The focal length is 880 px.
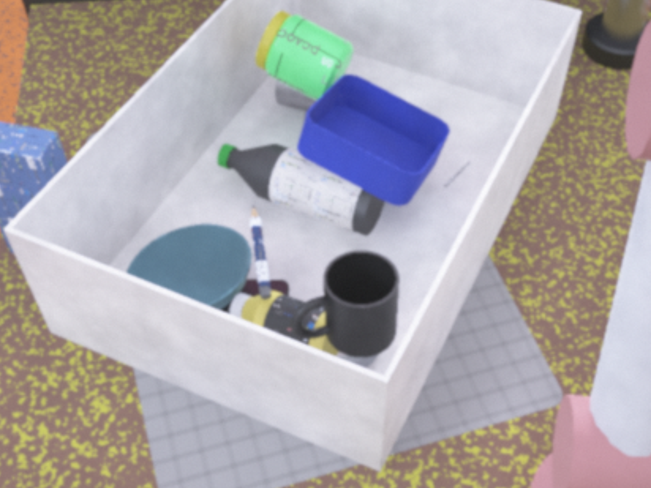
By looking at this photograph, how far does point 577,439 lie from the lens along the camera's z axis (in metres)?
0.702

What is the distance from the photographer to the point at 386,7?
1224mm

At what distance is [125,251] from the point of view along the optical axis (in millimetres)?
1063

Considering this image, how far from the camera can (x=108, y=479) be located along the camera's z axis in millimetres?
874

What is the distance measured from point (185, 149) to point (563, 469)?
0.628m

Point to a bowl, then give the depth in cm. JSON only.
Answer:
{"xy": [196, 262], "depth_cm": 102.8}

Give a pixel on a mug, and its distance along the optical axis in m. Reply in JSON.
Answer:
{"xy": [356, 322], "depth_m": 0.816}

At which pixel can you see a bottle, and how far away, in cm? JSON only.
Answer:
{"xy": [302, 185], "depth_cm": 104.9}

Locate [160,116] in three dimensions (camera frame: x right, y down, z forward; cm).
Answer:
(-19.0, -14.7, 104.5)

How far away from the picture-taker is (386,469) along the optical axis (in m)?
0.873

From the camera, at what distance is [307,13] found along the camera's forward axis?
1.298 metres

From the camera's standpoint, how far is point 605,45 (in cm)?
126.8

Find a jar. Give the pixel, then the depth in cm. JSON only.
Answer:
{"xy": [302, 54], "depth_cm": 108.8}

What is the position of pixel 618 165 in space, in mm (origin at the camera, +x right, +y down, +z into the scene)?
(392, -106, 1156)

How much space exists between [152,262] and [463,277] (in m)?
0.353

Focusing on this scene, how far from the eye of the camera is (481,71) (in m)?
1.223
